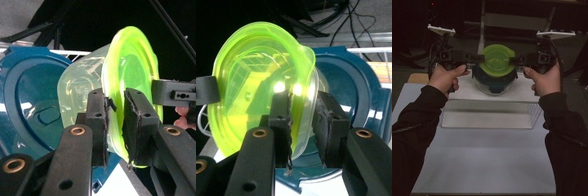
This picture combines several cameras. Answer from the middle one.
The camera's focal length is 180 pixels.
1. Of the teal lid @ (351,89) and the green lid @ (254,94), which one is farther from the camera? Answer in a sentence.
Of the green lid @ (254,94) and the teal lid @ (351,89), the one with the larger depth is the teal lid.
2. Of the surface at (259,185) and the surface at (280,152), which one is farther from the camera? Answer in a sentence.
Of the surface at (280,152) and the surface at (259,185), the one with the larger depth is the surface at (280,152).
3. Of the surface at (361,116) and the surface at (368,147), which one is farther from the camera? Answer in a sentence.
Of the surface at (368,147) and the surface at (361,116), the one with the larger depth is the surface at (361,116).
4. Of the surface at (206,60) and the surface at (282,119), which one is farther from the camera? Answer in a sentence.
Of the surface at (282,119) and the surface at (206,60), the one with the larger depth is the surface at (206,60).
